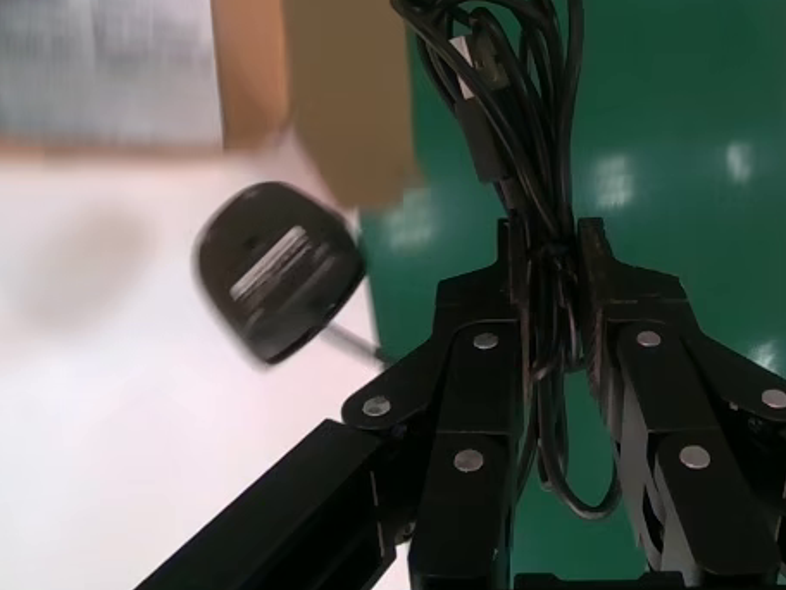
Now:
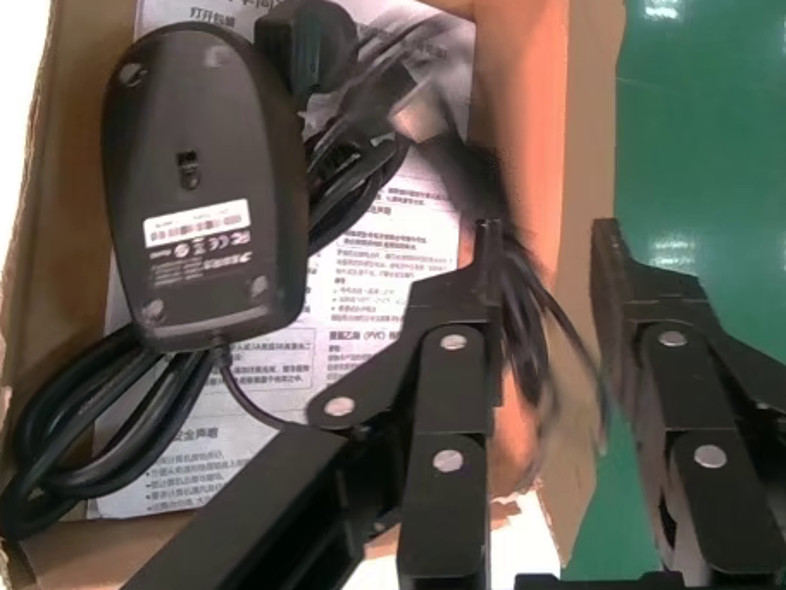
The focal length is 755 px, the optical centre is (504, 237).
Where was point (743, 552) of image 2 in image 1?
on the gripper
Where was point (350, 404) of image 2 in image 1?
on the gripper
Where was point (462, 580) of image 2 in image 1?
on the gripper
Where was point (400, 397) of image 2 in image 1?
on the gripper
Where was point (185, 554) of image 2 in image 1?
on the gripper
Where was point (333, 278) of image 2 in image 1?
out of view
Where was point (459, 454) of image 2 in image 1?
on the gripper
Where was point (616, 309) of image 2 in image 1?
on the gripper
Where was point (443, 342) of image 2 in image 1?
on the gripper
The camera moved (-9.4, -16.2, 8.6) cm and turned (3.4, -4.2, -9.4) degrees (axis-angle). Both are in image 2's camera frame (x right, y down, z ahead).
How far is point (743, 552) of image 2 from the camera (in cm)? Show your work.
In image 1: it moves with the camera, so can't triangulate
Depth ≈ 7.4 cm
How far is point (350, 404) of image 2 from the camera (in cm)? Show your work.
In image 1: it moves with the camera, so can't triangulate
Depth ≈ 10.0 cm
